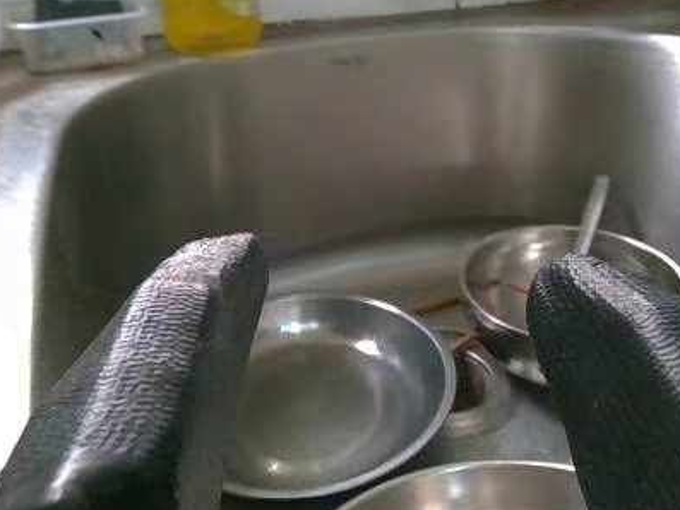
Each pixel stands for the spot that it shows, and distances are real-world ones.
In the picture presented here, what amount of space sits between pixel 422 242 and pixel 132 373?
1.769 feet

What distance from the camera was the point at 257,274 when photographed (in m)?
0.095

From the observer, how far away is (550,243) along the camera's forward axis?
0.523m

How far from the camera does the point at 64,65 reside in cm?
43.3

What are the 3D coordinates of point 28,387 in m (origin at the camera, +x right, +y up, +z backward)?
(-0.074, -0.032, -0.165)

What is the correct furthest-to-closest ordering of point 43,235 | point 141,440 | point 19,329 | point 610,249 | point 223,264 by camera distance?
point 610,249
point 43,235
point 19,329
point 223,264
point 141,440

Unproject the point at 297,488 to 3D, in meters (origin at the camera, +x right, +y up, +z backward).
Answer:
(-0.024, -0.130, -0.391)

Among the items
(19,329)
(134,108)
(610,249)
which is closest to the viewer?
(19,329)

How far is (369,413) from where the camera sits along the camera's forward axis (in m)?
0.443

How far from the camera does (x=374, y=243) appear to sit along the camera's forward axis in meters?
0.587

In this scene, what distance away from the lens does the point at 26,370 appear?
0.171 metres

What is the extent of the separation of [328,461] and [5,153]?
0.804 feet

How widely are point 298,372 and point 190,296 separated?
16.20 inches

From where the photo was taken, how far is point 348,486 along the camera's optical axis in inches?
14.19

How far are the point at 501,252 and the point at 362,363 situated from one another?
138 mm

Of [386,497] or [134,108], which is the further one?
[134,108]

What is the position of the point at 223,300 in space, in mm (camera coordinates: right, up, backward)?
(-13, -5, -76)

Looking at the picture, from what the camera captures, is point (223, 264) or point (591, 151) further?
point (591, 151)

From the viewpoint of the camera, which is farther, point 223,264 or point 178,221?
point 178,221

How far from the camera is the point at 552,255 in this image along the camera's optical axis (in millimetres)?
517

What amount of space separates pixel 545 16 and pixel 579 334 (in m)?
0.549

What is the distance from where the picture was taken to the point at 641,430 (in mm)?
72

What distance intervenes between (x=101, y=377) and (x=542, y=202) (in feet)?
1.835
